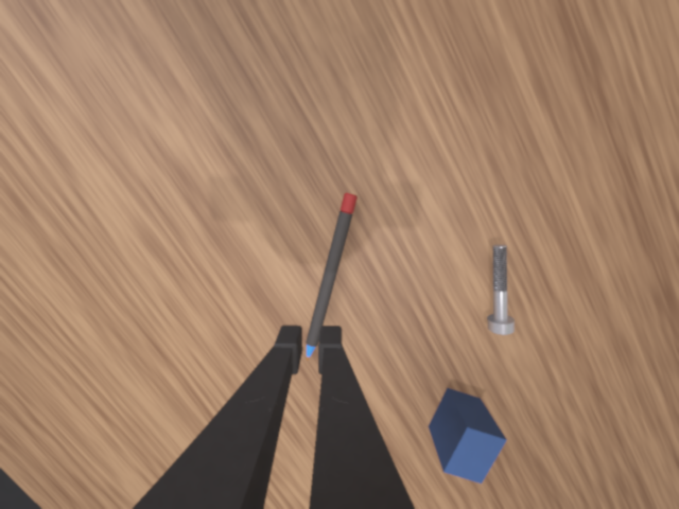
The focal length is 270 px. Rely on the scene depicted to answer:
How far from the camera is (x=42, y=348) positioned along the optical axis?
0.201m

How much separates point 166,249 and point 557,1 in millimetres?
269

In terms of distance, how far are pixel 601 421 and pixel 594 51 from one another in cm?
24.4

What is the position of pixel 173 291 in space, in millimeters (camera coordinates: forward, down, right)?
(187, 26, -116)

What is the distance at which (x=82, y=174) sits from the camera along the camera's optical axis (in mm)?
171

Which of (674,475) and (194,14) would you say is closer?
(194,14)

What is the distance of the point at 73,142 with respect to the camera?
0.549ft

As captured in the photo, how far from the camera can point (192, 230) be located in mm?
177

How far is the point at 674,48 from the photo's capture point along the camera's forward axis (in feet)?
0.472

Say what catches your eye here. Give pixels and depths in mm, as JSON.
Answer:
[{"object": "pen", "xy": [330, 270], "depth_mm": 170}, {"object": "block", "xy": [465, 436], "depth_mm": 162}, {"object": "bolt", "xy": [499, 315], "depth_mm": 170}]

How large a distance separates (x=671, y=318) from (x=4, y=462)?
1.720 ft

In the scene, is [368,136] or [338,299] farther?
[338,299]

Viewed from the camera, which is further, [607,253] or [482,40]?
[607,253]

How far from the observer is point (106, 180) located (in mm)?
172

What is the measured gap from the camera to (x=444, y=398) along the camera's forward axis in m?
0.194

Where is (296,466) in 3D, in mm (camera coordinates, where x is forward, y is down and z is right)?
(216, 171, -35)

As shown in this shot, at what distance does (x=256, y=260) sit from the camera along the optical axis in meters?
0.179

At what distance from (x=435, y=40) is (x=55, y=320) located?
1.027 ft
